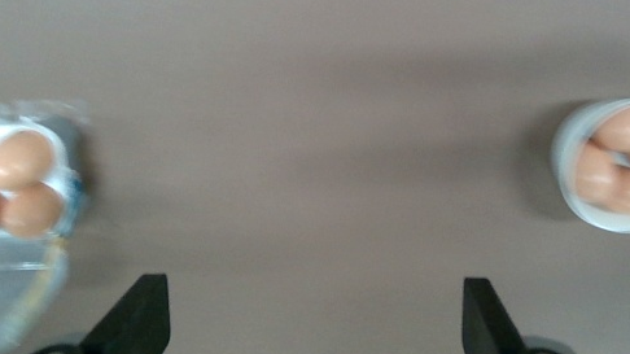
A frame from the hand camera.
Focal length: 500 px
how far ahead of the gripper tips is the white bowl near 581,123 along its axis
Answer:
~25 cm
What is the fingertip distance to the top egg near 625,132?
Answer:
~33 cm
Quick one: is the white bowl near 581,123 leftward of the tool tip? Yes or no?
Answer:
No
